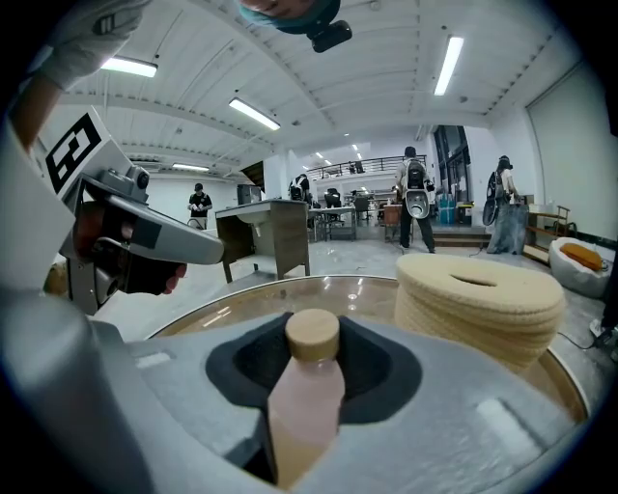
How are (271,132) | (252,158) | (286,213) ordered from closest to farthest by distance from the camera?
(286,213) < (271,132) < (252,158)

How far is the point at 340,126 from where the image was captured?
308.4 centimetres

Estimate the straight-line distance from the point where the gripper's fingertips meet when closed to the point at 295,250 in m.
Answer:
1.201

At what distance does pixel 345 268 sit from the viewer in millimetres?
1803

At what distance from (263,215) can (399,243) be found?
2.719m

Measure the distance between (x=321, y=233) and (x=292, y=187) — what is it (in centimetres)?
148.8

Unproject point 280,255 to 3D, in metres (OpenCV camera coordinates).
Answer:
(-0.244, 0.106, 1.126)

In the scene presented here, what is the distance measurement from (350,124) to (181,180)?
6106mm

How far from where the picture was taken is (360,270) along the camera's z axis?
5.560 ft

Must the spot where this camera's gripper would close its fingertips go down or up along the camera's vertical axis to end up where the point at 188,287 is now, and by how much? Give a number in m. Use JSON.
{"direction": "down", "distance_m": 0.491}

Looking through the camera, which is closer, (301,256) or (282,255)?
(282,255)

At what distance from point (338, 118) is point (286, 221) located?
3.436 meters

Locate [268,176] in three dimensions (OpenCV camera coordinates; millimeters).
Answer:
(-1497, -2314, 4747)

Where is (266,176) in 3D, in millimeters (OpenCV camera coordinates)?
(-1607, -2326, 4756)

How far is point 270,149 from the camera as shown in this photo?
4048 mm

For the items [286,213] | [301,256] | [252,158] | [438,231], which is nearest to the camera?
[286,213]

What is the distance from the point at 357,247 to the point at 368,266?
1.035 meters

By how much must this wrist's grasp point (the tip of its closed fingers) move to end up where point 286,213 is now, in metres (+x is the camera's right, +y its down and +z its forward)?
(-0.193, -0.276, 1.022)

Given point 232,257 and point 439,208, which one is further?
point 439,208

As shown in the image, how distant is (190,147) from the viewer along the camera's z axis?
118.60 inches

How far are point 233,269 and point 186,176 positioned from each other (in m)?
5.143

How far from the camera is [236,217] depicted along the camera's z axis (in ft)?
5.137

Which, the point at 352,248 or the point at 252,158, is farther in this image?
the point at 252,158

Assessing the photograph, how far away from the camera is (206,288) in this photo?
1.388 metres

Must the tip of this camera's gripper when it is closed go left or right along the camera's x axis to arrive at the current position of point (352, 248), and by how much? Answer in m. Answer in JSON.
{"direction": "right", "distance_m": 0.800}

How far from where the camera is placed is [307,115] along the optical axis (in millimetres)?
2735

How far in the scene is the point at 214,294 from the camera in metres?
1.256
